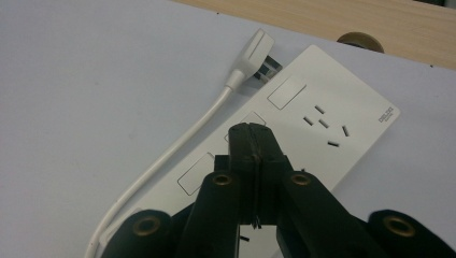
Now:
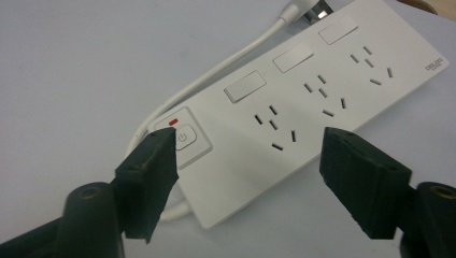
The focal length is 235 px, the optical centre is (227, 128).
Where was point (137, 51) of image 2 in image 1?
[81, 139]
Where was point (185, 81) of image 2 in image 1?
[138, 166]
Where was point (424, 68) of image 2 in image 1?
[377, 120]
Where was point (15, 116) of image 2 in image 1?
out of view
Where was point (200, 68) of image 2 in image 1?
[152, 148]
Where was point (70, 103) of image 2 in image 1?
[10, 216]
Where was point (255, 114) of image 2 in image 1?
hidden
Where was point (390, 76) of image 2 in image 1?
[347, 135]
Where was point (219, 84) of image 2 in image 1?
[172, 174]
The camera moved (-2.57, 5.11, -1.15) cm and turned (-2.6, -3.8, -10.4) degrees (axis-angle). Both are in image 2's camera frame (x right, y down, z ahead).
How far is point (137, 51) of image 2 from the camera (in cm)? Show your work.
Same point in image 1: (81, 139)
Lens distortion: small
Corrected for the turn = (81, 139) rotated by (2.6, 3.8, 10.4) degrees = (103, 104)
Disparity in y = 104 - 51 = 53 px
Pixels from centre = 104 - 128 = -24 px
Depth = (focal length · move down - pixels from centre · move ahead) / disparity = (235 · 5.11 - (-24) · (-1.15)) / 53 = (1200.85 - 27.6) / 53 = 1173.25 / 53 = 22.1 cm
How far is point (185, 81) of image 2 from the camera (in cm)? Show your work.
Same point in image 1: (138, 166)
Lens distortion: small
Corrected for the turn = (138, 166) rotated by (2.6, 3.8, 10.4) degrees = (151, 140)
Disparity in y = 140 - 81 = 59 px
Pixels from centre = 140 - 128 = 12 px
Depth = (focal length · move down - pixels from centre · move ahead) / disparity = (235 · 5.11 - 12 · (-1.15)) / 59 = (1200.85 - (-13.8)) / 59 = 1214.65 / 59 = 20.6 cm
